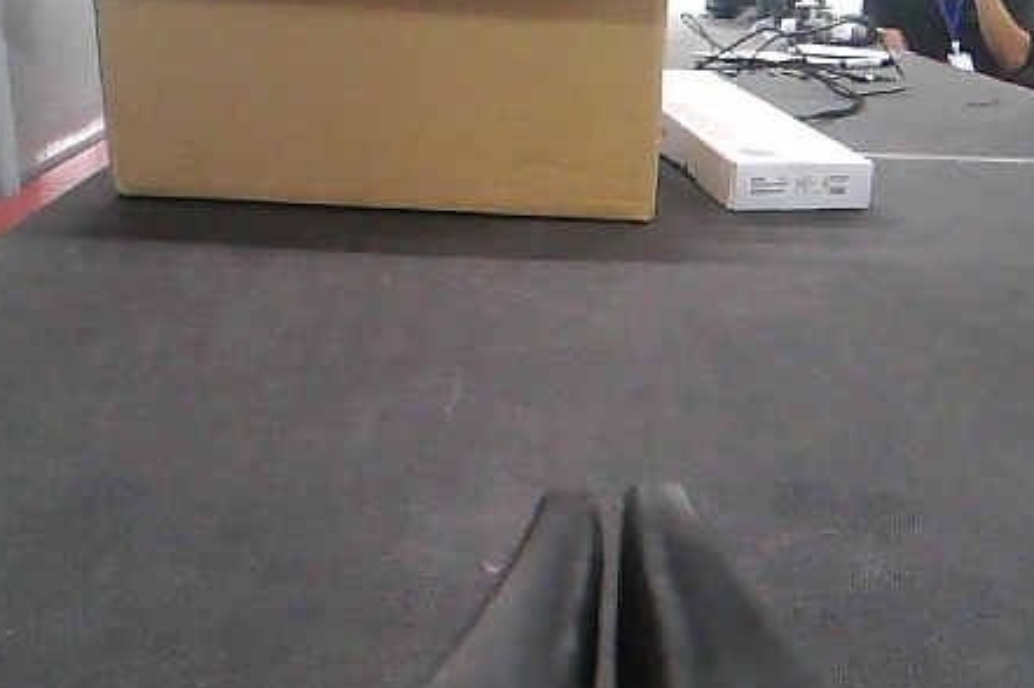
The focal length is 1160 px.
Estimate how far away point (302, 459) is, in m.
0.55
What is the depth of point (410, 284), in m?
0.81
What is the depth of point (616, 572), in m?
0.11
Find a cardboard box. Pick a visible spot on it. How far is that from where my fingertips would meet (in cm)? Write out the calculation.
Where the fingertips would meet: pixel (622, 566), depth ≈ 12.0 cm
Cardboard box: pixel (302, 52), depth ≈ 93.0 cm
Forward = object depth − fingertip depth = 93.0 − 12.0 = 81.0 cm
Right of the fingertips ≈ -25.4 cm
Down from the fingertips ≈ -21.0 cm
Distance = √(forward² + right² + down²) = √(81.0² + (-25.4)² + (-21.0)²) = 87.4 cm
